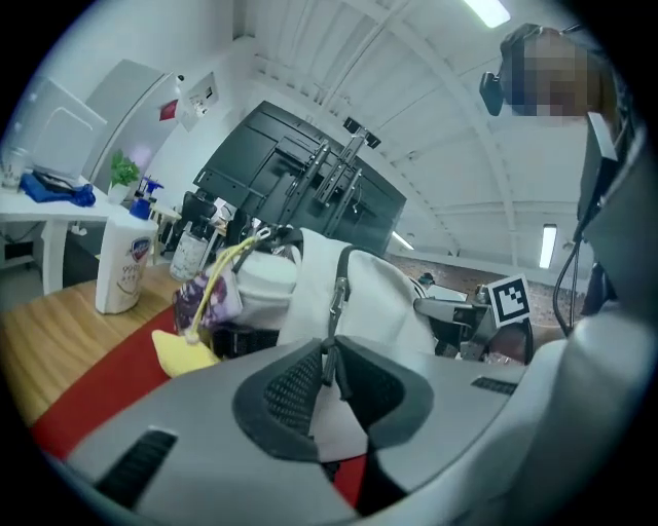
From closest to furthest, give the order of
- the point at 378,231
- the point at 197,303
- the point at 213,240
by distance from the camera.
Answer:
1. the point at 197,303
2. the point at 378,231
3. the point at 213,240

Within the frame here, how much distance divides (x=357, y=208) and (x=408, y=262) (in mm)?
4693

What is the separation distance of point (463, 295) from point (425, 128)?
3.03 meters

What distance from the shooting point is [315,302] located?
0.459 ft

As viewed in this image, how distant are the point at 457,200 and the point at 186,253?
3.36 m

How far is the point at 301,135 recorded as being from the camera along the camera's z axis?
76.5 cm

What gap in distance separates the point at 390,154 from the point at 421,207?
4.021 ft

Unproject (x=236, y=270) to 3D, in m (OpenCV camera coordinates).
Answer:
(-0.072, 0.008, 0.111)

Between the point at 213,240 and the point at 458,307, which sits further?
the point at 213,240

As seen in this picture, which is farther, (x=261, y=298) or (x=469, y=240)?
(x=469, y=240)

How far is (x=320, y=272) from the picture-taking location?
0.15 meters

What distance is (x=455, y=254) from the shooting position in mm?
3569

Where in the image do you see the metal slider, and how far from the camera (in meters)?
[336, 299], 0.145 meters

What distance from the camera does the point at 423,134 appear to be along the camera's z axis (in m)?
1.47

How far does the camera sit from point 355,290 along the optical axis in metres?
0.16

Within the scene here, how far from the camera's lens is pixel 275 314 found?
0.12 m

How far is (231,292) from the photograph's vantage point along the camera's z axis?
0.347ft

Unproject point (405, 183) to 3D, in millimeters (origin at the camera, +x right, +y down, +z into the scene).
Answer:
(1392, -1411, 2494)
